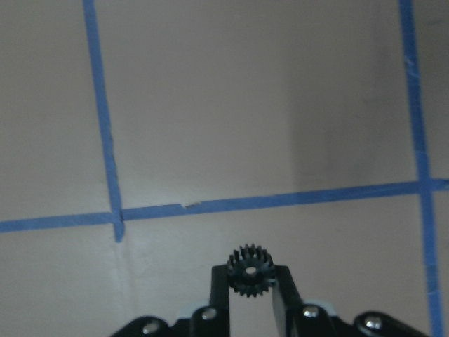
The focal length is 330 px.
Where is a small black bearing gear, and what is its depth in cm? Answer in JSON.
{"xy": [251, 272], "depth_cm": 14.6}
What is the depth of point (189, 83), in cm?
25.9
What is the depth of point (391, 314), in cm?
25.9
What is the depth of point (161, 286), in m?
0.274
